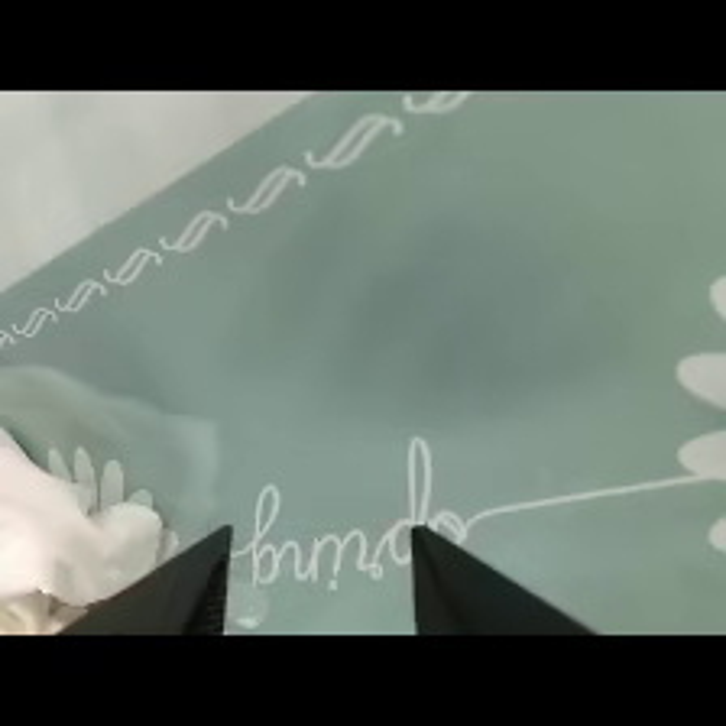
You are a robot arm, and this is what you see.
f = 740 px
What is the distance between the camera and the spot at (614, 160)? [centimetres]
Depth: 17.8 cm.

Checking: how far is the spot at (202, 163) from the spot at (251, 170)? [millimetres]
Roughly 22 mm.

